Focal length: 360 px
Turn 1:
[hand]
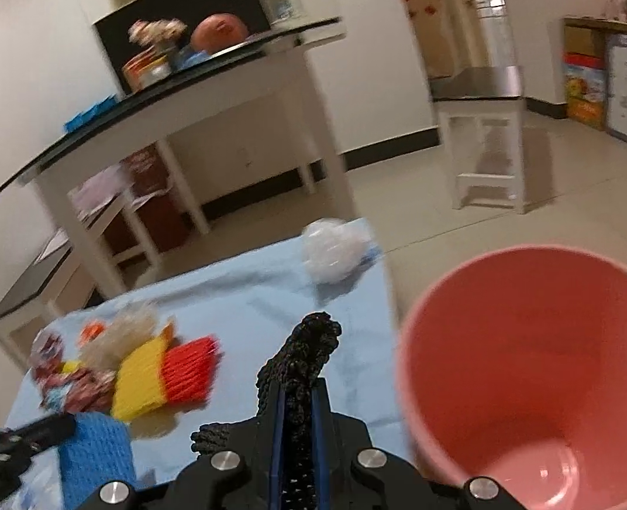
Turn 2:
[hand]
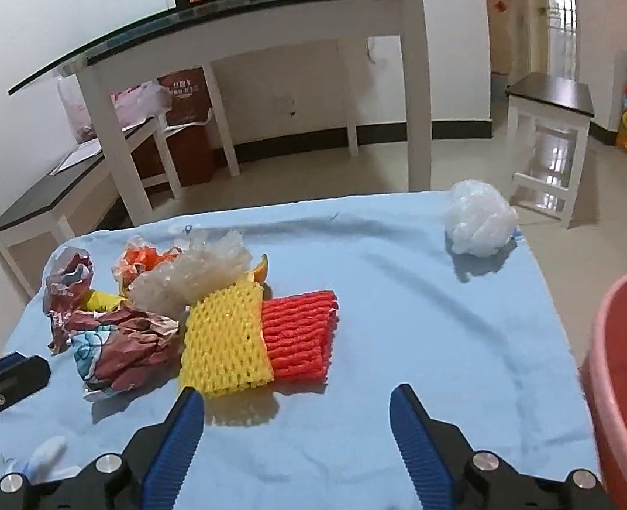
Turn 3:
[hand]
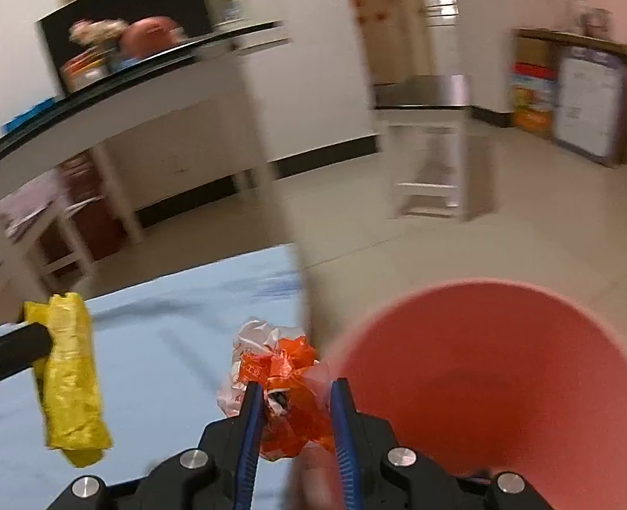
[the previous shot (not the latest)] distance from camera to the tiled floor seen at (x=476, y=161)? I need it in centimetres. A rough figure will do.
157 centimetres
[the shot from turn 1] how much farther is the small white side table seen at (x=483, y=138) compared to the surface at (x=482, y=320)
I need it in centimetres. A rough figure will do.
159 centimetres
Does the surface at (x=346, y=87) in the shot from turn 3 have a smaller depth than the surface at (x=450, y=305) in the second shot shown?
no
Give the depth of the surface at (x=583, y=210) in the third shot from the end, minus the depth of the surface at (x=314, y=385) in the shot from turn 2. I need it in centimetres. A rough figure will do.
89 centimetres
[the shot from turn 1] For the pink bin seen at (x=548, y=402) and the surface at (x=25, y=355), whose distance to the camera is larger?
the surface at (x=25, y=355)
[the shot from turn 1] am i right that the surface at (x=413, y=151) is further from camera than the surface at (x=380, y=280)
yes
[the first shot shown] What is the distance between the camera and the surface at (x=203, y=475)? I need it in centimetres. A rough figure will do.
6 centimetres
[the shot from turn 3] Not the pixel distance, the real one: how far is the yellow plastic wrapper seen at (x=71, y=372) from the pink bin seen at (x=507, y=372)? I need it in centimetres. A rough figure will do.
32 centimetres
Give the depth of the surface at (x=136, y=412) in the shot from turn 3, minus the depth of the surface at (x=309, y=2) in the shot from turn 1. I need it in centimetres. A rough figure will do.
-125 centimetres
